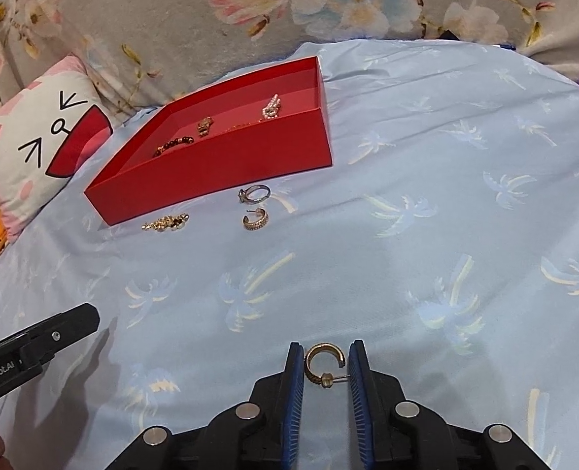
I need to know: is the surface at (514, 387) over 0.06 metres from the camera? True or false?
true
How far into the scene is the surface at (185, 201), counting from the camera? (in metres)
about 0.264 metres
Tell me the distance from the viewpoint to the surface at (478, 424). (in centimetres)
about 8.0 centimetres
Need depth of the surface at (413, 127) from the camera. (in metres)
about 0.255 metres
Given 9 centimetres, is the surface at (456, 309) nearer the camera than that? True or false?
false
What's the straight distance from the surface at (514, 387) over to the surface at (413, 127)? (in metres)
about 0.236 metres
